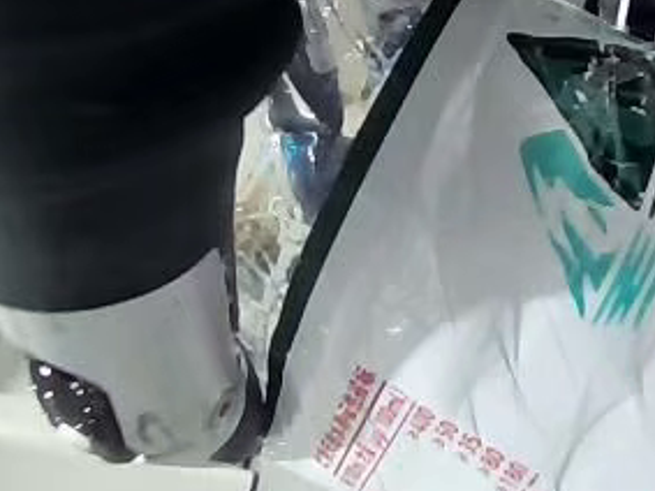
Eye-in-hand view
How far is point (269, 276) from me, looking through this camera? A rough figure will do. Roughly 9 centimeters from the viewpoint.
So which is further, point (77, 198) or point (403, 399)? I think point (403, 399).
Work out how far point (77, 198) is from point (646, 489). A rough figure will do. They're about 7 centimeters apart.
Camera-to-point (396, 77) range? A rough figure will do. 9 centimeters or so.
What's the z-distance of point (646, 489) from the camera? A rough figure will do. 8 centimeters, roughly.
